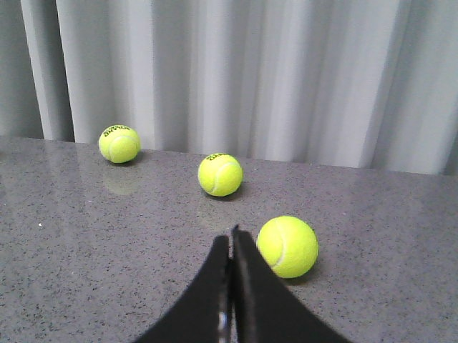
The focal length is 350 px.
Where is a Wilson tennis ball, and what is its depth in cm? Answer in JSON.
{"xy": [287, 242], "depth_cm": 36.9}
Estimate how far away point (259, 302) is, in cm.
7.4
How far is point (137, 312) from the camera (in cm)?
34.3
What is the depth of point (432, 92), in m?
0.631
